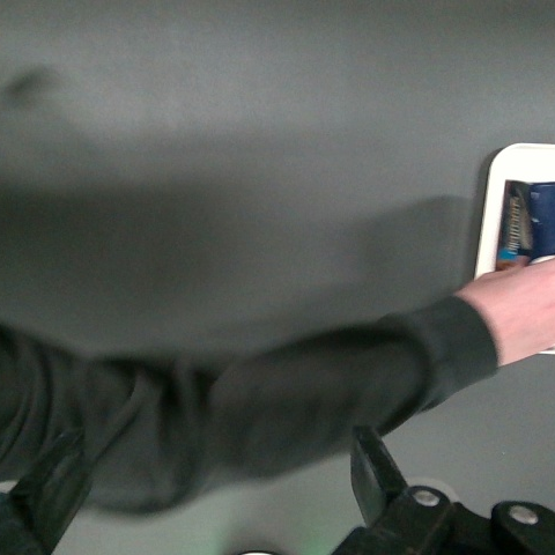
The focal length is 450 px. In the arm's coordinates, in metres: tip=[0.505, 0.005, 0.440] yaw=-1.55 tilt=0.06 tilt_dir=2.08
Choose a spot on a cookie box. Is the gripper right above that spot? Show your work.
Cookie box: at (541, 220)
Going straight down, the gripper lands at: (253, 269)
Offset right in the image ~ 0.264 m
Offset up in the image ~ 0.060 m
Image right, in the arm's axes = (cos(yaw), sin(yaw)) = (cos(-1.55), sin(-1.55)) = (0.021, -1.000)
Image up, in the arm's axes = (-sin(yaw), cos(yaw)) = (1.000, 0.021)
Move = offset right * image right + offset up * image up = 0.264 * (0.021, -1.000) + 0.060 * (1.000, 0.021) = (0.066, -0.263) m
New position = tip + move = (0.505, 0.005) + (0.066, -0.263) = (0.571, -0.258) m
Distance to move = sqrt(0.066**2 + (-0.263)**2) = 0.271 m
Lined up (within 0.02 m)? 0.271 >= 0.02, so no
